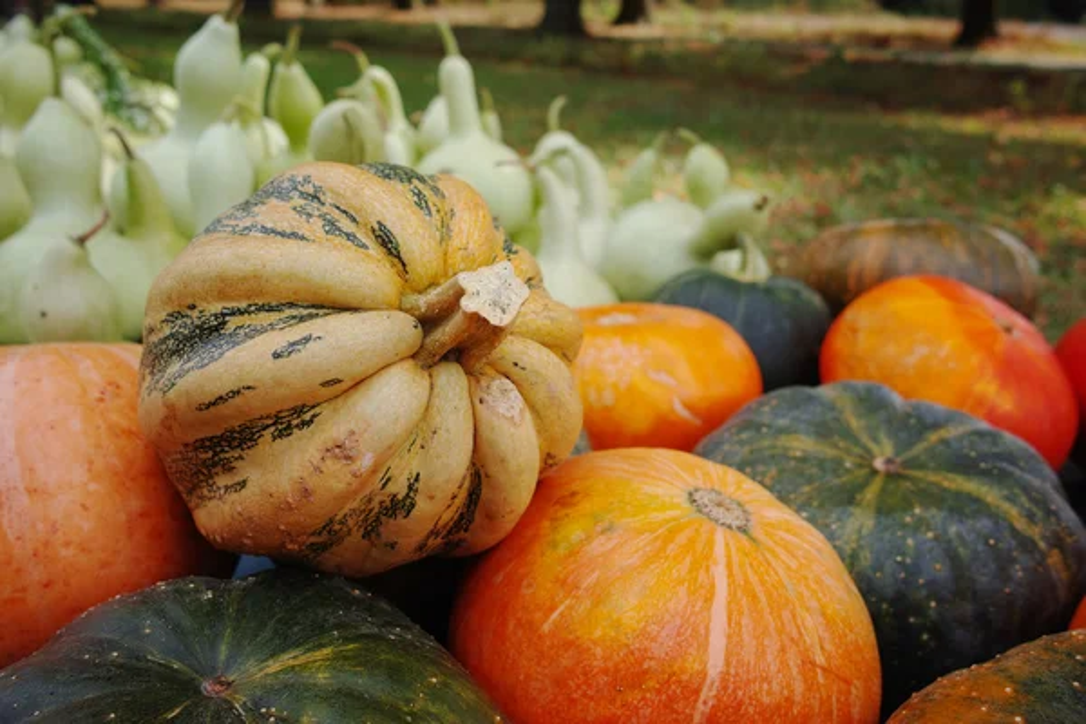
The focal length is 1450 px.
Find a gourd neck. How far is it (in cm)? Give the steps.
Position in the image: (458, 87)
Edge pixels: (444, 22), (467, 134)
Size in the image = sqrt((467 - 444)^2 + (134 - 22)^2) = 114 px
True size ≈ 9.9 cm
Depth = focal length * true size / size in the image = 1450 * 9.9 / 114 = 125.9 cm
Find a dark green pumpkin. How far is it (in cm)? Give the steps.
Position in the image: (920, 254)
Edge pixels: (804, 254), (1038, 263)
Size in the image = sqrt((1038 - 804)^2 + (263 - 254)^2) = 234 px
True size ≈ 21.2 cm
Depth = focal length * true size / size in the image = 1450 * 21.2 / 234 = 131.4 cm
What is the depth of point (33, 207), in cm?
108.2
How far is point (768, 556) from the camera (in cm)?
81.5
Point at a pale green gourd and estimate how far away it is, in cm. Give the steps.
Position in the image: (476, 147)
Edge pixels: (440, 26), (514, 232)
Size in the image = sqrt((514 - 440)^2 + (232 - 26)^2) = 219 px
True size ≈ 18.4 cm
Depth = focal length * true size / size in the image = 1450 * 18.4 / 219 = 121.8 cm
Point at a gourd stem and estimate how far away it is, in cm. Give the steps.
Position in the image: (467, 314)
Edge pixels: (415, 353), (520, 279)
Size in the image = sqrt((520 - 415)^2 + (353 - 279)^2) = 128 px
True size ≈ 6.7 cm
Depth = focal length * true size / size in the image = 1450 * 6.7 / 128 = 75.9 cm
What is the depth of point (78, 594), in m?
0.81
